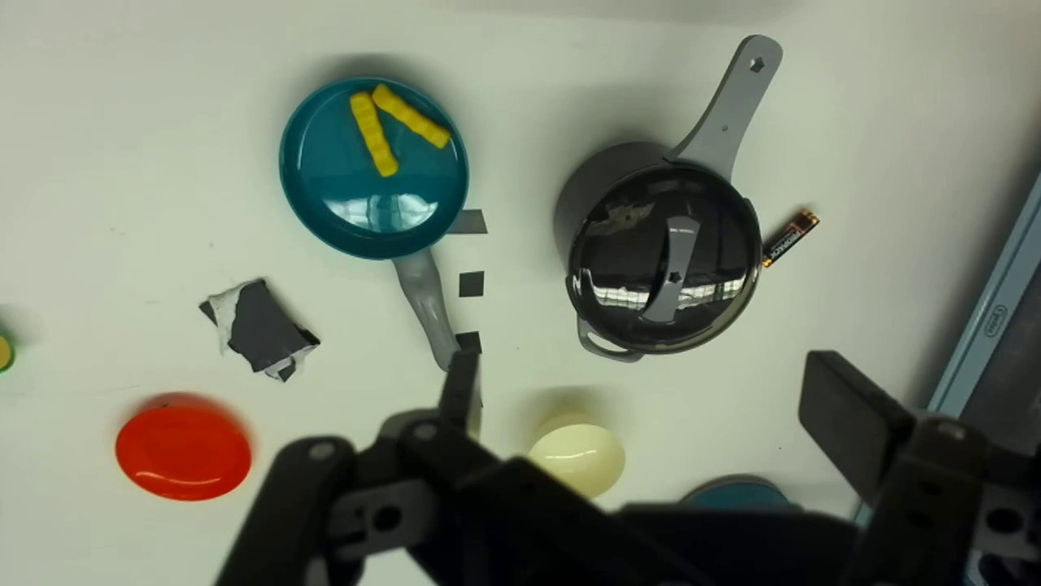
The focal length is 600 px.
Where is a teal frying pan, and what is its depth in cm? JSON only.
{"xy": [333, 179], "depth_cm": 38.5}
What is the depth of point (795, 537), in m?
0.09
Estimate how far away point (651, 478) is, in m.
0.55
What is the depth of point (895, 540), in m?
0.08
